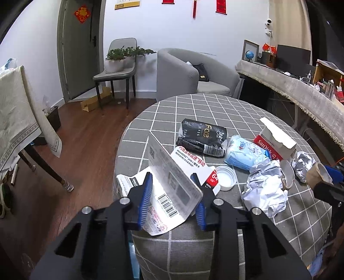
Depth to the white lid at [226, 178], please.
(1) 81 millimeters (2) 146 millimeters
2
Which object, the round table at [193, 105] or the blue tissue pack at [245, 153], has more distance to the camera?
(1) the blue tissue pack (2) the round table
2
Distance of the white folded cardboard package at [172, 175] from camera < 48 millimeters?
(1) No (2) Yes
1
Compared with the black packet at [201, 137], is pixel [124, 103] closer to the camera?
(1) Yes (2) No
2
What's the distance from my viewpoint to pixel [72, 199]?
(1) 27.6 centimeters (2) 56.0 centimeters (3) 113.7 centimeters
2
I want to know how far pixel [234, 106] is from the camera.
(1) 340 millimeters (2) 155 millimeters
1
